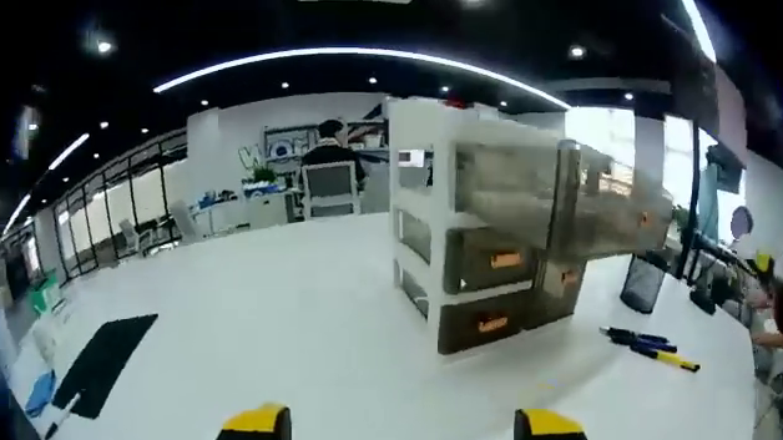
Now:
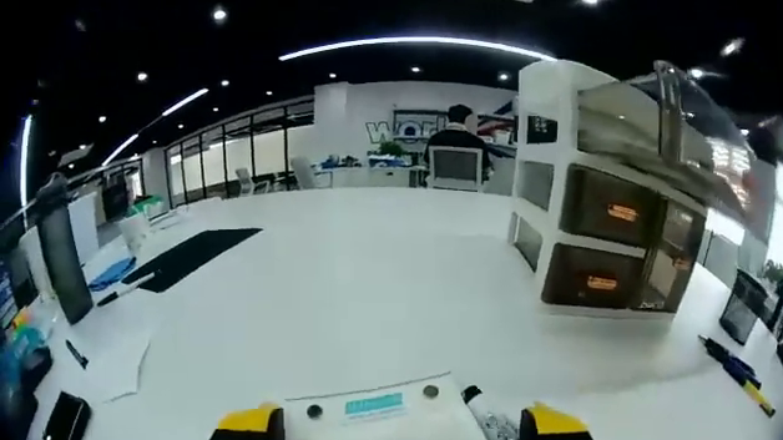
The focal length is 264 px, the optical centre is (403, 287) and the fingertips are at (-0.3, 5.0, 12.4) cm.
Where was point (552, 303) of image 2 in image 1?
[450, 353]
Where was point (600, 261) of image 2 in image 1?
[488, 305]
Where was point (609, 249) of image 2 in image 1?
[495, 294]
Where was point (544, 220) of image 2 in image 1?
[427, 277]
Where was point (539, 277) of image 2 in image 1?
[431, 331]
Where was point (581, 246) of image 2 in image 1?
[467, 301]
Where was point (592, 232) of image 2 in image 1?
[477, 285]
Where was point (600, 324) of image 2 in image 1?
[498, 355]
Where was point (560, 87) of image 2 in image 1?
[435, 136]
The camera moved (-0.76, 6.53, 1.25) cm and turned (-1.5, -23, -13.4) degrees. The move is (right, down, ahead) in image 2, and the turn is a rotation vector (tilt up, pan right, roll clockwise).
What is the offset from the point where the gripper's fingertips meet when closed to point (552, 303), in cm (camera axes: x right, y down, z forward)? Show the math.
Same point in image 1: (450, 353)
Lens distortion: large, but it has little effect on this depth
Without the rotation = (450, 353) rotated by (1.5, 23, 13.4) degrees = (553, 380)
Parallax in y = 380 - 303 = 77 px
Pixels from centre = 380 - 287 = 93 px
Depth = (focal length * move down - pixels from centre * move ahead) / parallax = (264 * 6.53 - 93 * 1.25) / 77 = (1723.92 - 116.25) / 77 = 1607.67 / 77 = 20.9 cm
Right of the camera ≈ 13.5 cm
Down from the camera ≈ 1.4 cm
Offset = (right, down, depth) - fingertips = (13.5, 1.4, 20.9) - (-0.3, 5.0, 12.4) = (13.8, -3.6, 8.5) cm
Between the fingers? no
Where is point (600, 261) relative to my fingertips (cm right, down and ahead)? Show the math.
Same point in image 1: (488, 305)
Lens distortion: too large to triangulate
Depth ≈ 18.7 cm
Right of the camera ≈ 17.7 cm
Down from the camera ≈ -2.4 cm
Offset = (right, down, depth) - fingertips = (17.7, -2.4, 18.7) - (-0.3, 5.0, 12.4) = (18.0, -7.4, 6.3) cm
Between the fingers? no
